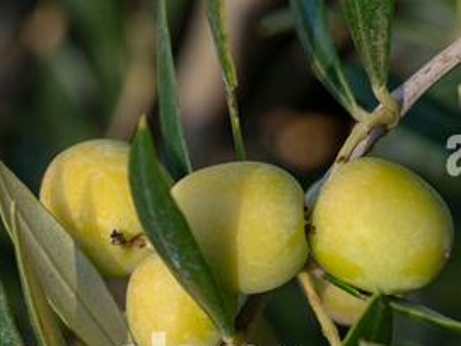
(1) What depth would a depth sensor at the camera report for the yellow olive at <381, 227>? Answer in a sentence.
Solution: I'd estimate 0.356 m.
(2) gripper aperture needed for the yellow olive at <381, 227>? Tell me briefly.
Solution: roughly 0.022 m
